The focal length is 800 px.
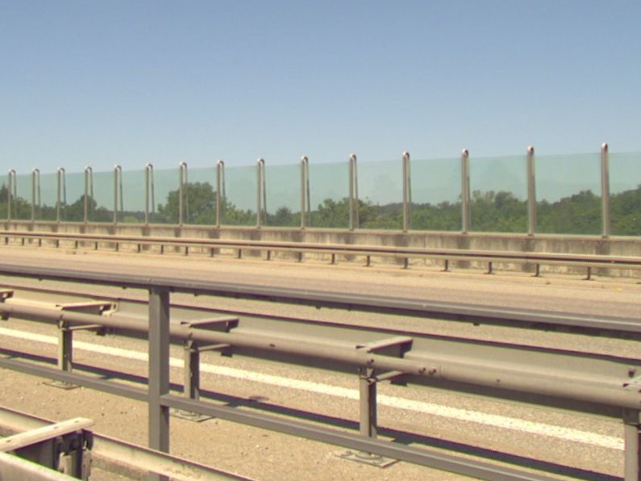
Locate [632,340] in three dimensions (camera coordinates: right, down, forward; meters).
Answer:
(3.91, 1.22, 10.92)

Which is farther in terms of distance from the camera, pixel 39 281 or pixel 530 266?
pixel 530 266

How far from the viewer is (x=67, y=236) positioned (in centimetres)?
3572

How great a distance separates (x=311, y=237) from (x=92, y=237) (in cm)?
1178

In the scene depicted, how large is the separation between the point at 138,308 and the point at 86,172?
23.9m

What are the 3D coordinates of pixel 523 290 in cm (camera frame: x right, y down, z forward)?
(476, 114, 2003)

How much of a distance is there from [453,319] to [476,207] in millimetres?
12458

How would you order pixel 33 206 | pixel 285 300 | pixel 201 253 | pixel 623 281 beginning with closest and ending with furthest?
pixel 285 300 < pixel 623 281 < pixel 201 253 < pixel 33 206

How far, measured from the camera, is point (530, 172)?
935 inches

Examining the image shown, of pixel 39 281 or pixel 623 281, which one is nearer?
pixel 39 281

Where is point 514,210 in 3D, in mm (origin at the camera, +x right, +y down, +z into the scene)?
(5524, -890, 24221)

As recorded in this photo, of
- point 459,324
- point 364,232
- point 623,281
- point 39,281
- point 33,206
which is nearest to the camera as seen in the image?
point 459,324

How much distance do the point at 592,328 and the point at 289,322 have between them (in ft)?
14.3

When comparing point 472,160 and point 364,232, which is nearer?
point 472,160

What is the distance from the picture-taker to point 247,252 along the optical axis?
2820cm

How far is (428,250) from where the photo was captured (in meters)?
25.1

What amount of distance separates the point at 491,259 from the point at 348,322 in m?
12.2

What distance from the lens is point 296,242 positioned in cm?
2849

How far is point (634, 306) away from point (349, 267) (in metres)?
11.0

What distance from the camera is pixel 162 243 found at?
30577 millimetres

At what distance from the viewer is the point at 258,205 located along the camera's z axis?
29.3m

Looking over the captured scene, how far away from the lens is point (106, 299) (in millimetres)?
14168

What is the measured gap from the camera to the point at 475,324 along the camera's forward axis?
40.0 feet
